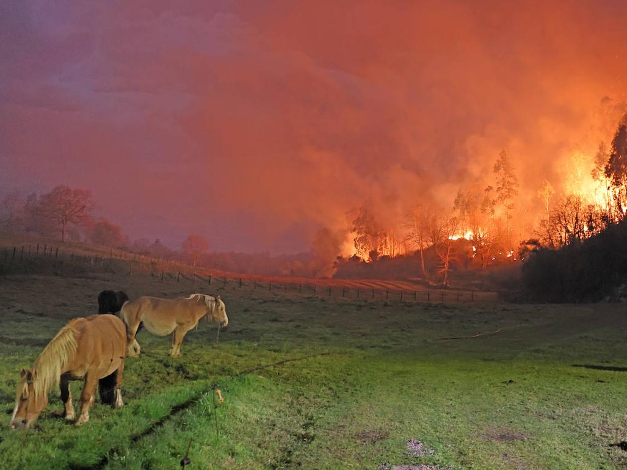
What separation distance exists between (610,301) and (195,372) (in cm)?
6029

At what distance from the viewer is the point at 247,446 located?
936cm

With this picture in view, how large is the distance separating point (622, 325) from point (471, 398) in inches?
1125

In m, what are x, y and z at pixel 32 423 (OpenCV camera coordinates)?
(-4.17, 2.81, 6.93)

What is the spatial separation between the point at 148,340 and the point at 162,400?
13546 millimetres

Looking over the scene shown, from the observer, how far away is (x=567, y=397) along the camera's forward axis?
13.5 metres

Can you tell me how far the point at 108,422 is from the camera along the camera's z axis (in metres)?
8.52

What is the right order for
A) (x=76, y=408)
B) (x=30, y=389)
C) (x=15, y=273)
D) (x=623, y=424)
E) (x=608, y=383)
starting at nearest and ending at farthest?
(x=30, y=389) < (x=76, y=408) < (x=623, y=424) < (x=608, y=383) < (x=15, y=273)

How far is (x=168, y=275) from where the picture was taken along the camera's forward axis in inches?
2914

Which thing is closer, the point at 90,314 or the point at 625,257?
the point at 90,314

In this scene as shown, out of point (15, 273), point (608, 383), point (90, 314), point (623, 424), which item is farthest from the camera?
point (15, 273)

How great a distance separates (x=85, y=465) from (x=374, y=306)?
47896 millimetres

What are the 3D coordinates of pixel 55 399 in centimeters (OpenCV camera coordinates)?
(-515, 329, 927)

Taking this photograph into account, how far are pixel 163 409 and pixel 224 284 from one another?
6313 centimetres

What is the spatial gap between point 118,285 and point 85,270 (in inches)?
428

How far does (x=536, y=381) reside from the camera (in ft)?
53.6

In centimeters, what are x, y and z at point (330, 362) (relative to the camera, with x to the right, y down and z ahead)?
(84, 607, 2133)

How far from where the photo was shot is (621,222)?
72.1 metres

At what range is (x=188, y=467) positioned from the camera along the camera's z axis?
25.1 feet

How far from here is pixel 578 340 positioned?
2849 cm

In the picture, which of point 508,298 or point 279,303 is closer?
point 279,303

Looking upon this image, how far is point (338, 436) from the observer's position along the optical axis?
10.3 meters

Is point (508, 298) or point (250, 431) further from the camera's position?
point (508, 298)
